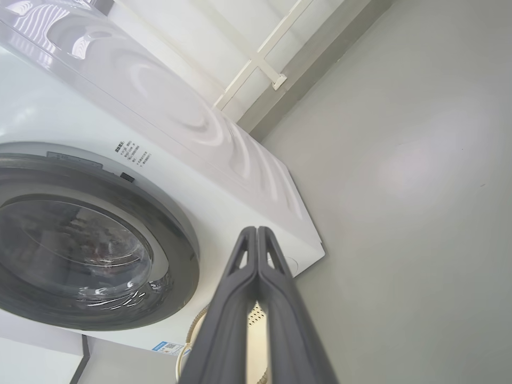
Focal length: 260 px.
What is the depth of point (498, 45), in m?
0.563
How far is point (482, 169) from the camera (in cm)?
47.2
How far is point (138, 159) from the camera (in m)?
0.414
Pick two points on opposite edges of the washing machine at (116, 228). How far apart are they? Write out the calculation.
Real span ≈ 81.9 cm
Opposite edges: (116, 26), (116, 341)
Apparent span = 341 − 26 = 315 px
